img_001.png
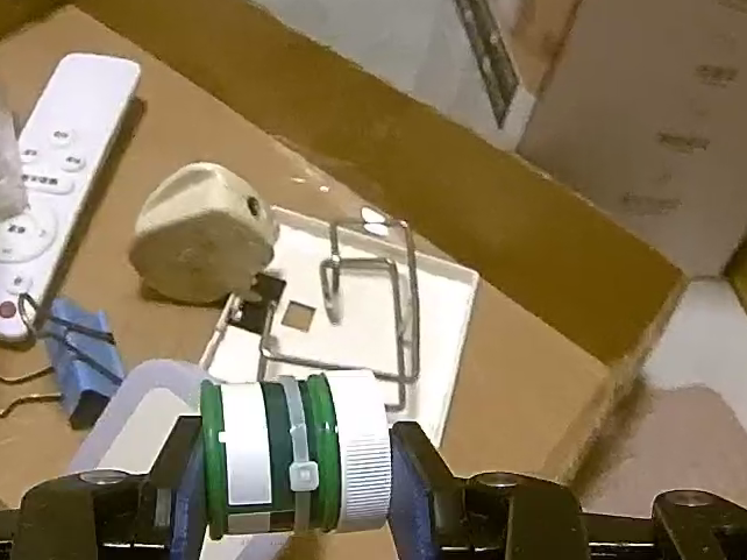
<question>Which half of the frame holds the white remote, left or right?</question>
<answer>left</answer>
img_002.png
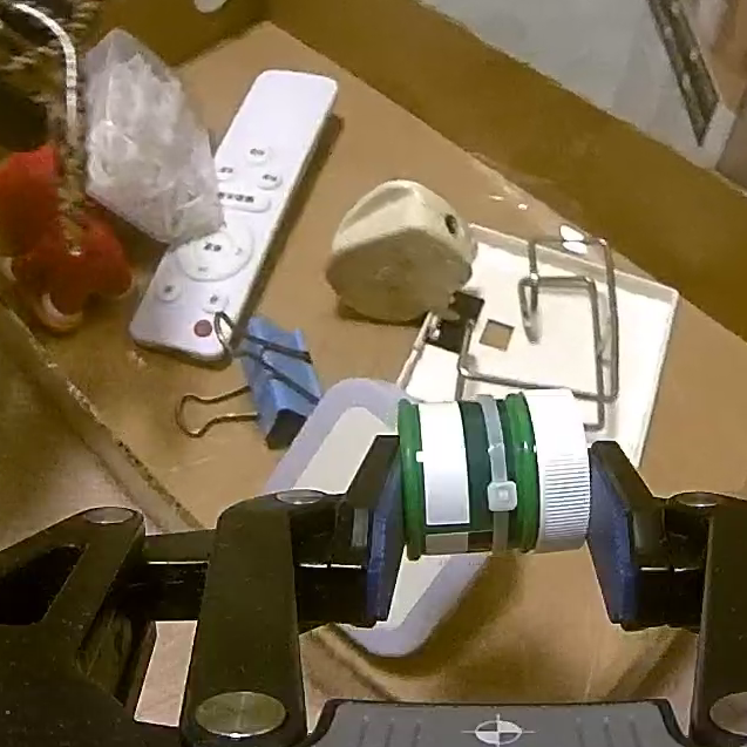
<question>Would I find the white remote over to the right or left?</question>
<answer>left</answer>
